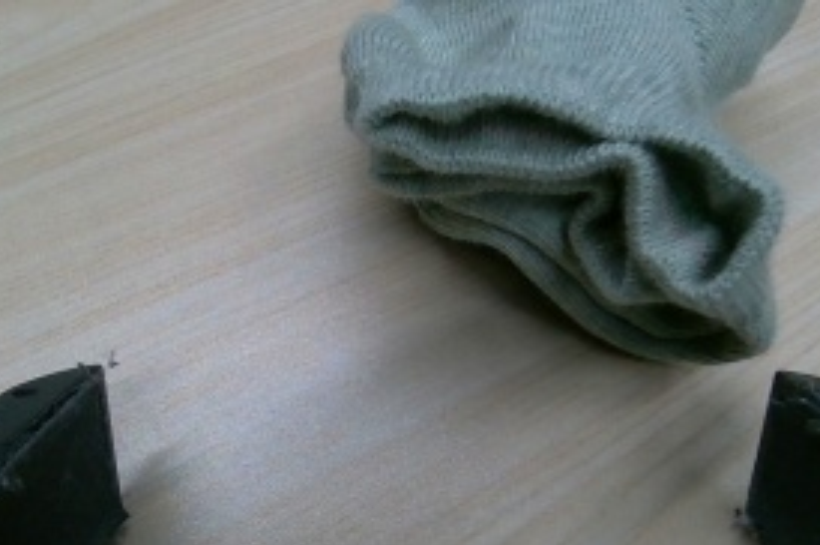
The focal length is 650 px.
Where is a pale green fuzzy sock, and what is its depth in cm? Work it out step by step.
Location: (531, 103)
Edge pixels: (378, 181), (770, 181)
Size in pixels = 770 - 378 = 392 px
Physical size ~ 5.0 cm
Depth = focal length * physical size / size in pixels = 650 * 5.0 / 392 = 8.3 cm
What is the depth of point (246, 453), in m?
0.101
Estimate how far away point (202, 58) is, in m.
0.143
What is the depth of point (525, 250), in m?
0.100
